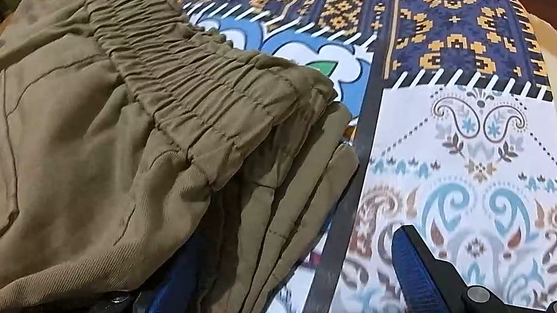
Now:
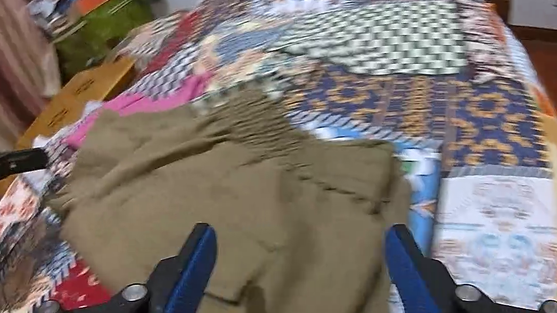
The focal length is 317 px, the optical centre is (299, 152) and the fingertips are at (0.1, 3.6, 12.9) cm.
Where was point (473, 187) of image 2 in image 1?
[428, 103]
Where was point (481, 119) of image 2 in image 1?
[441, 11]
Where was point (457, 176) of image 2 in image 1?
[402, 85]
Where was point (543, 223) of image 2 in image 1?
[541, 171]
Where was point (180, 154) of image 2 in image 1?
[22, 51]
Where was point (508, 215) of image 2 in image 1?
[485, 153]
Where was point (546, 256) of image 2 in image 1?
[549, 227]
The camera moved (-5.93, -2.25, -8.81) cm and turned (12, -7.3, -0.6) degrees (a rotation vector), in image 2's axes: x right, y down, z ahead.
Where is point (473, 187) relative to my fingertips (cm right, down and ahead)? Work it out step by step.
In image 1: (428, 103)
Lens distortion: too large to triangulate
Depth ≈ 23.0 cm
Right of the camera ≈ 14.3 cm
Down from the camera ≈ 2.9 cm
Offset = (right, down, depth) - fingertips = (14.3, 2.9, 23.0) - (0.1, 3.6, 12.9) = (14.2, -0.7, 10.1) cm
Between the fingers? no
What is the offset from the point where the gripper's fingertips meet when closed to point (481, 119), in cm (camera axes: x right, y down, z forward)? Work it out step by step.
In image 1: (441, 11)
Lens distortion: too large to triangulate
Depth ≈ 26.9 cm
Right of the camera ≈ 17.7 cm
Down from the camera ≈ -3.1 cm
Offset = (right, down, depth) - fingertips = (17.7, -3.1, 26.9) - (0.1, 3.6, 12.9) = (17.6, -6.7, 14.0) cm
Between the fingers? no
